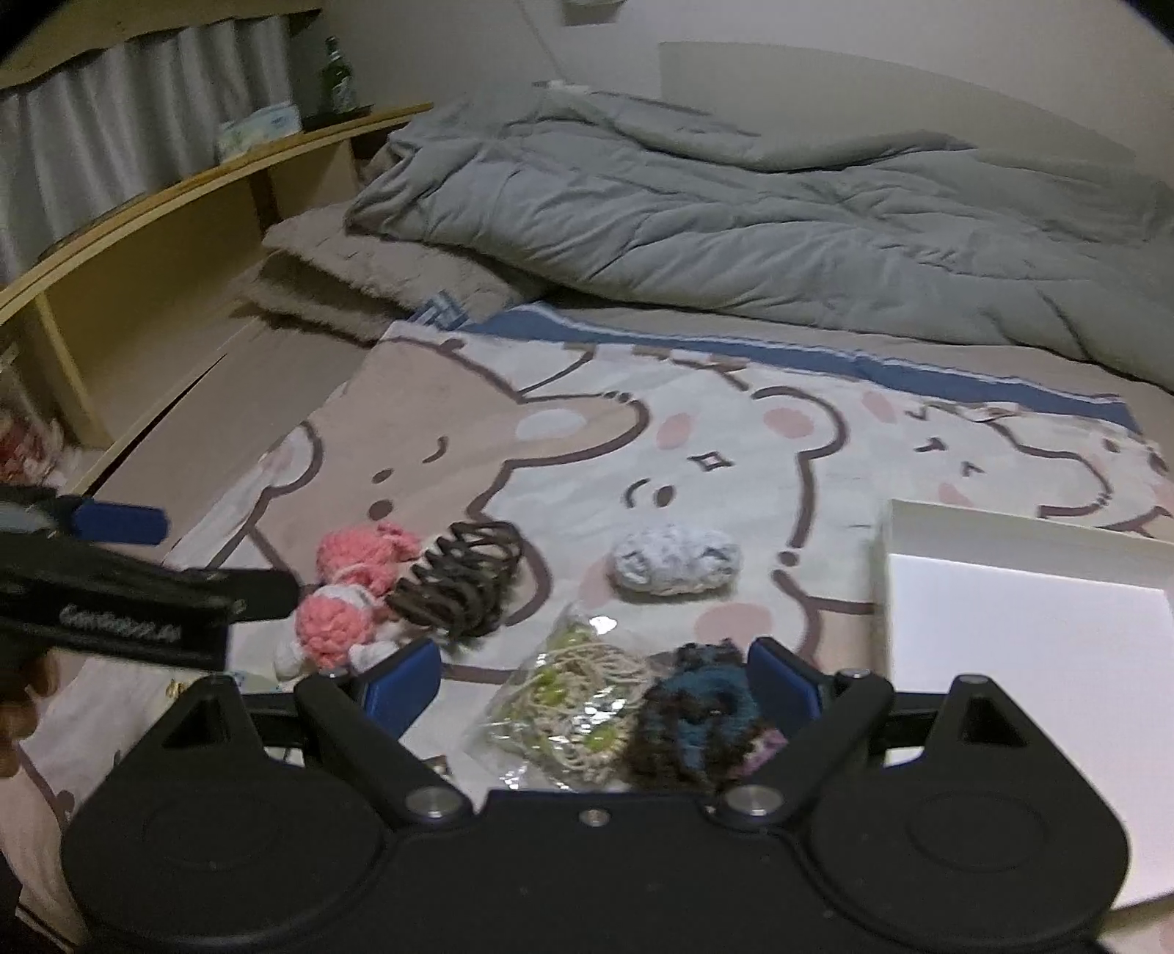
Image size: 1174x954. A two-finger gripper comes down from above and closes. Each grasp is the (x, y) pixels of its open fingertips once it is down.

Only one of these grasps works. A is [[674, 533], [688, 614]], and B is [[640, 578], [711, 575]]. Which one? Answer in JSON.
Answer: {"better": "A", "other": "too_narrow"}

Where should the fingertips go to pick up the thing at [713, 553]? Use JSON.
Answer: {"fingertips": [[606, 578], [744, 575]]}

